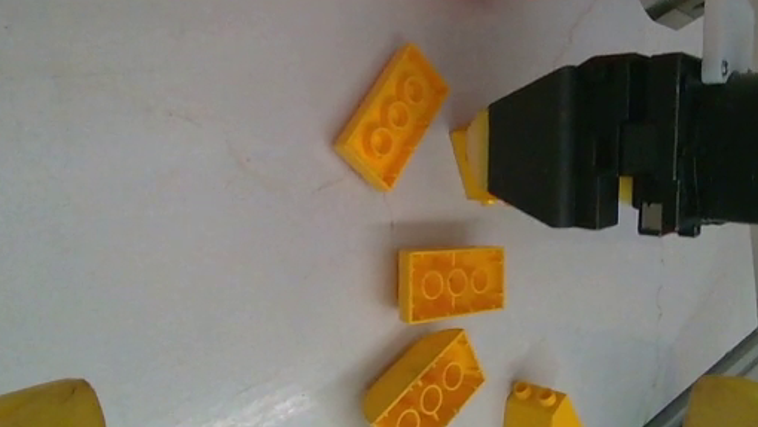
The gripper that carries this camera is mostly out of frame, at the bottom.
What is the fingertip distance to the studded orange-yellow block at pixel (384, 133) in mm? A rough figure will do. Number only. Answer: 181
